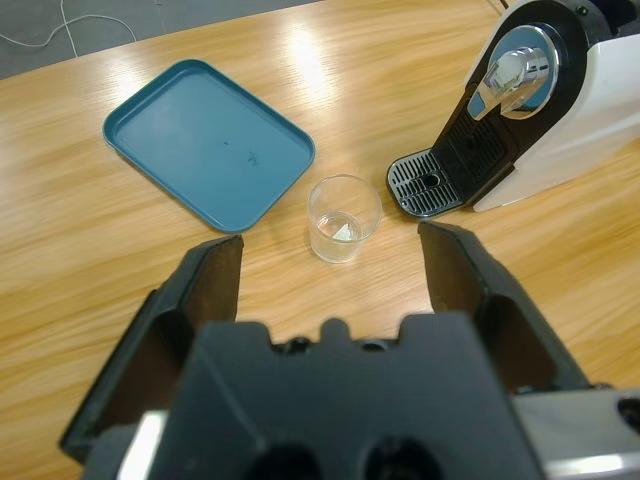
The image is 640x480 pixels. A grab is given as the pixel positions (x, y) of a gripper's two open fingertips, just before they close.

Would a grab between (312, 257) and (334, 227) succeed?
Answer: Yes

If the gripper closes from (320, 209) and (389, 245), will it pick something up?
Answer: No

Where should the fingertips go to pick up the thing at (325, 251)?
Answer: [[298, 208], [370, 249]]

